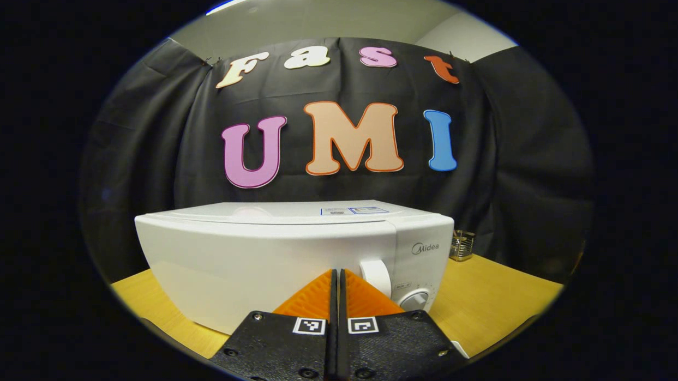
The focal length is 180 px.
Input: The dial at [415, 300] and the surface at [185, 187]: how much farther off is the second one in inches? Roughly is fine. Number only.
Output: 17
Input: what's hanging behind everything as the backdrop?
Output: a black cloth curtain
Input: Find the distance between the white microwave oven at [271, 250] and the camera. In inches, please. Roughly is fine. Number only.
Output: 5
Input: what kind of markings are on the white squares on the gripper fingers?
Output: black-and-white fiducial tags
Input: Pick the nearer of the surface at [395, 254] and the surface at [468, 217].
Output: surface at [395, 254]
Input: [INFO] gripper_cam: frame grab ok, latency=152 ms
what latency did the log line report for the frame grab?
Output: 152 ms
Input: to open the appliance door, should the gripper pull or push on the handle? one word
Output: Pull
